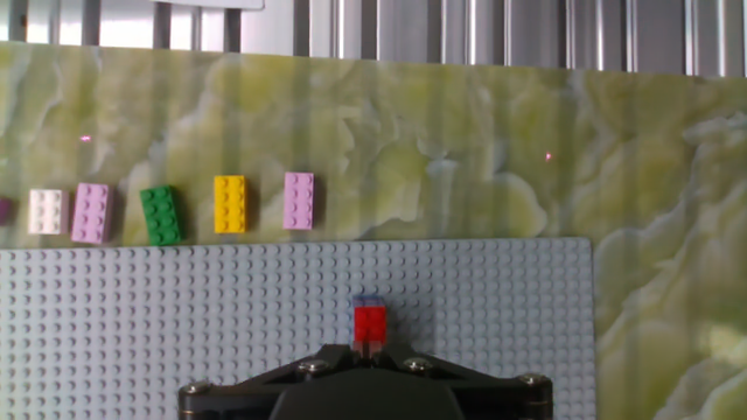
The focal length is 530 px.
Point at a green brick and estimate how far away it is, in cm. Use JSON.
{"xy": [156, 197], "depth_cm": 28.8}
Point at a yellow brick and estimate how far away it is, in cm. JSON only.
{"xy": [229, 184], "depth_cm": 29.1}
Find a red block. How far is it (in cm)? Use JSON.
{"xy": [369, 321], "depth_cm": 26.5}
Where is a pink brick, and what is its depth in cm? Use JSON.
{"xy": [299, 181], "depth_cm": 29.5}
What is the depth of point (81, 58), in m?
0.30
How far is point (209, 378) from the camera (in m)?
0.29
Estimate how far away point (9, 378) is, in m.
0.28
